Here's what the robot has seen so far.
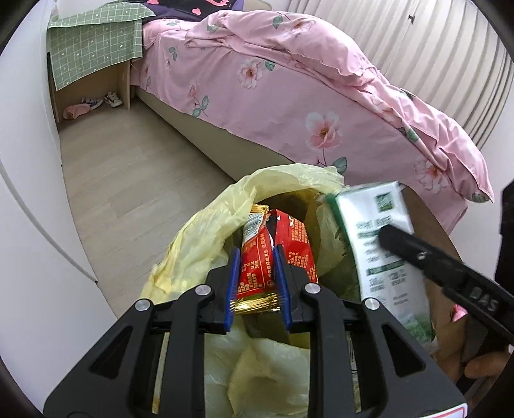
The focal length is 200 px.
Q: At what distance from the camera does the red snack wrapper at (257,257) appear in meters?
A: 0.117 m
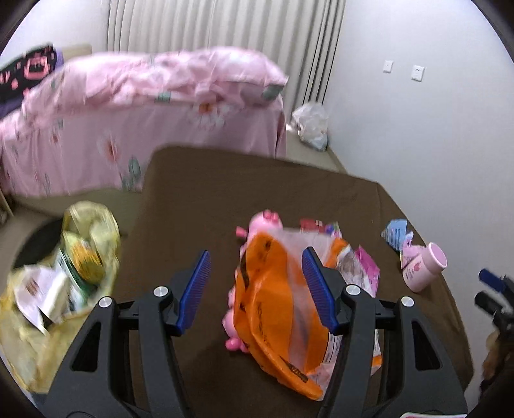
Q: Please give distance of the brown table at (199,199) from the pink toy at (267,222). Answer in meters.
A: 0.103 m
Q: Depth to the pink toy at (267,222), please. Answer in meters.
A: 0.208 m
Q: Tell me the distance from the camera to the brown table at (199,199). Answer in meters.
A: 0.257 m
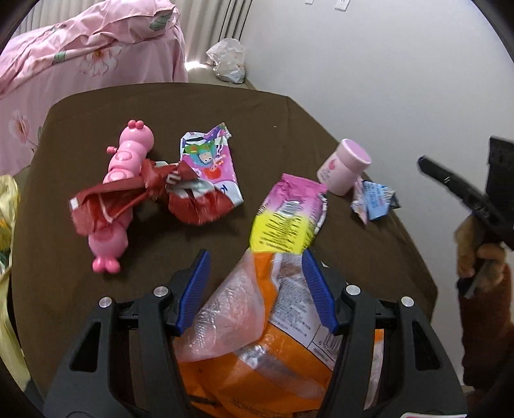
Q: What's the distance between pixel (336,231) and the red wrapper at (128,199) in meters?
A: 0.211 m
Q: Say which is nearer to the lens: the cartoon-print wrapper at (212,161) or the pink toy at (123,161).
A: the pink toy
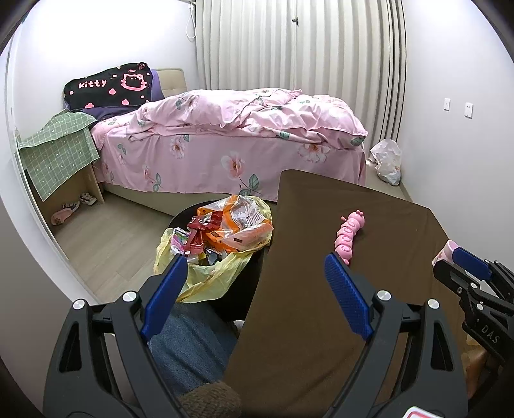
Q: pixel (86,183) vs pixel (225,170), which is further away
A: pixel (86,183)
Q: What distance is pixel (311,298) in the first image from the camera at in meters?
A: 0.072 m
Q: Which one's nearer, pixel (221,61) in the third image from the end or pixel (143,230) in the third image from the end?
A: pixel (143,230) in the third image from the end
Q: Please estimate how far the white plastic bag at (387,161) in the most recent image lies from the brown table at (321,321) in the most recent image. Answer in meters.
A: 1.843 m
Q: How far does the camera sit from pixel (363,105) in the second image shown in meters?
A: 1.163 m
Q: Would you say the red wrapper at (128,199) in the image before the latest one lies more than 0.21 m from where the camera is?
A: no
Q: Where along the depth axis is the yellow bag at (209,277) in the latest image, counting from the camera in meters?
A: 0.272 m
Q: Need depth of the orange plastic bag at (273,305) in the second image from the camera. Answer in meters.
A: 0.123 m
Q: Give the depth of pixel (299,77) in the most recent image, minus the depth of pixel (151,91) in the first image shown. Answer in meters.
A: 1.011 m
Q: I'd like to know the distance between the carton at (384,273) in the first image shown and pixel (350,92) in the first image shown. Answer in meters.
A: 0.455 m
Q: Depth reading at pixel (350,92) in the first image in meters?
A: 0.387 m
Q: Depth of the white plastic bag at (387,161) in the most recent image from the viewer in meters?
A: 1.528 m
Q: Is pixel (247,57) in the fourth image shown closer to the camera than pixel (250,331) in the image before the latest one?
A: no
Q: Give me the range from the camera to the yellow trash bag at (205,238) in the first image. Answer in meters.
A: 0.126 m
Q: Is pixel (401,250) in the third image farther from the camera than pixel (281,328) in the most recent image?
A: yes
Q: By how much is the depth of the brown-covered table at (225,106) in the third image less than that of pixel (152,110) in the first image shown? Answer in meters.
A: 0.811 m
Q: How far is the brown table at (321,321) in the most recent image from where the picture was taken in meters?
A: 0.218 m
